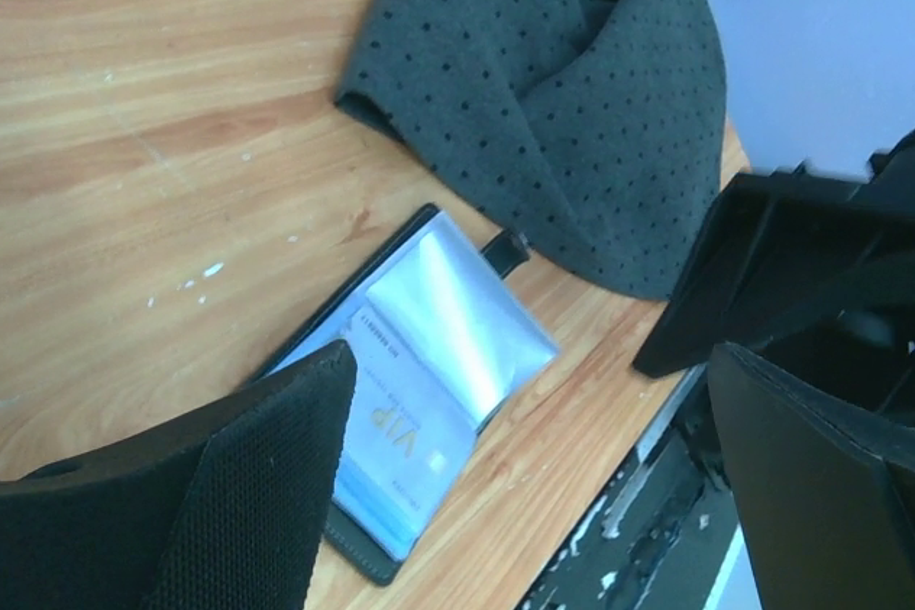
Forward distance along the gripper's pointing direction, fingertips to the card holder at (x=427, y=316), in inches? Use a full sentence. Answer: In the gripper's forward direction, the gap from the tips to the card holder at (x=427, y=316) measures 4.0 in.
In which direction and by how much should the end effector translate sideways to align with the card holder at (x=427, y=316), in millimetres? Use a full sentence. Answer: The lateral offset of the card holder at (x=427, y=316) from the gripper fingertips is 55 mm left.
